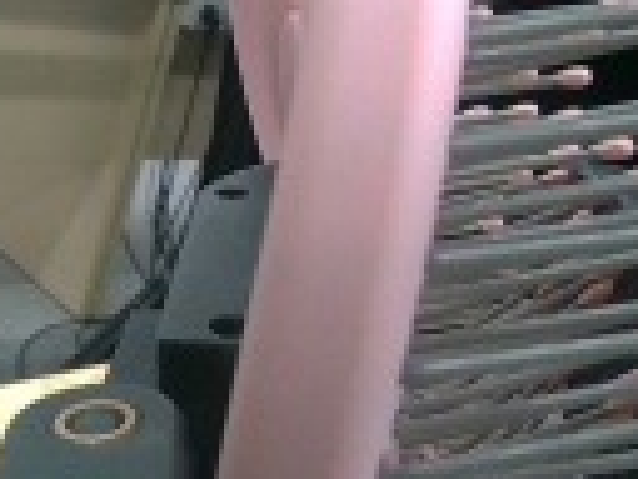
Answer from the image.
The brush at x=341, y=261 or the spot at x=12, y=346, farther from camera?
The spot at x=12, y=346
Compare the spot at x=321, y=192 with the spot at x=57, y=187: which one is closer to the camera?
The spot at x=321, y=192
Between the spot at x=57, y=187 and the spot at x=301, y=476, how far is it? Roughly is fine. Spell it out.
Seven feet
